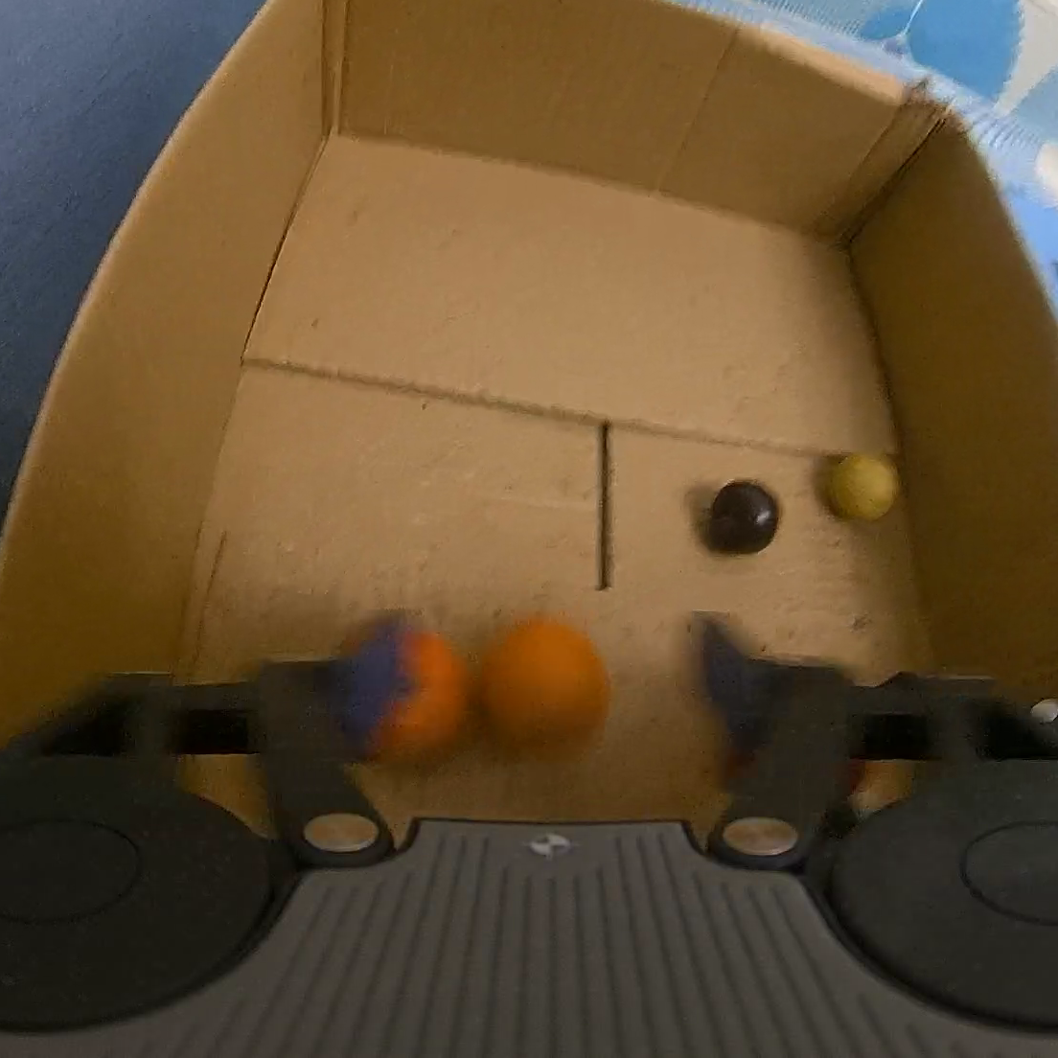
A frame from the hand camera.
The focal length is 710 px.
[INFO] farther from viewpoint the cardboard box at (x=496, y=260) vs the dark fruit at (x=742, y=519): cardboard box
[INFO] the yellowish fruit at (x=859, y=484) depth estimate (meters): 0.251
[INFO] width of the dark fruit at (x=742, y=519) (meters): 0.025
